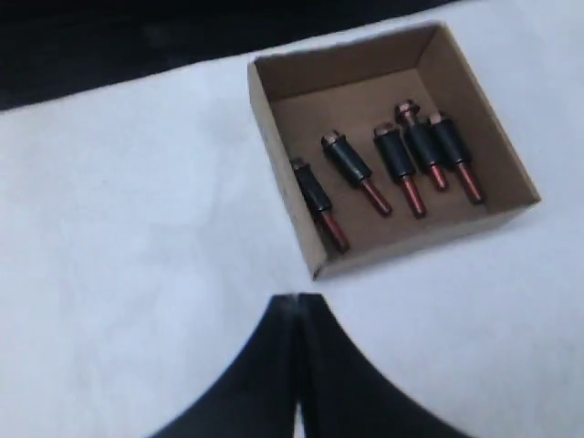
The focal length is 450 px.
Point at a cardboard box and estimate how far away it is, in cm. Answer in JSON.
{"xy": [357, 99], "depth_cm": 35.7}
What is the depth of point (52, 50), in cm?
35.7
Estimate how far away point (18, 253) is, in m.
0.296
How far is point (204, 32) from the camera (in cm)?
37.4
